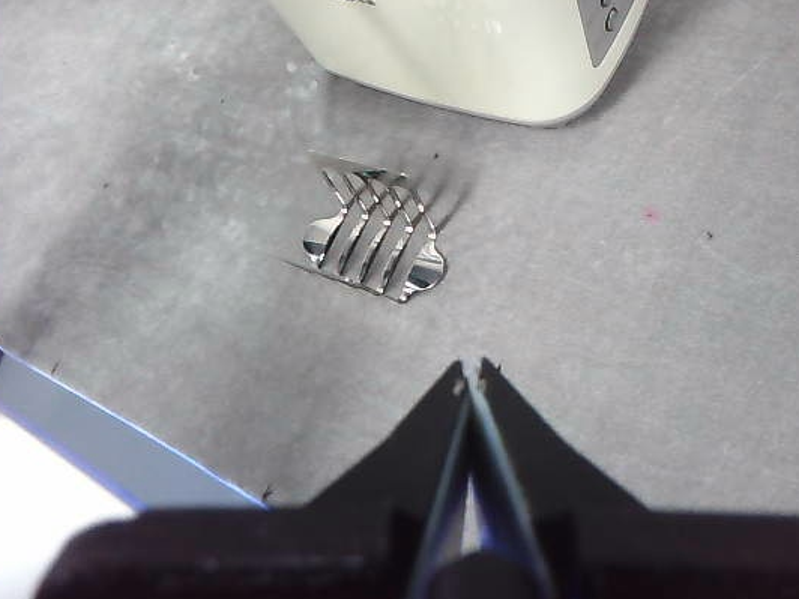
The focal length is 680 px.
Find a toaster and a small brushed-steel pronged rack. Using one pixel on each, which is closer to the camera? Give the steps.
Toaster: pixel (487, 2), depth ≈ 35.3 cm
Small brushed-steel pronged rack: pixel (371, 248), depth ≈ 47.3 cm
Compare the depths: 35.3 < 47.3
Closer to the camera: toaster
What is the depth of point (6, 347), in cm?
54.2
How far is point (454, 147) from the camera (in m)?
0.488
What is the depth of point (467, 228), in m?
0.458
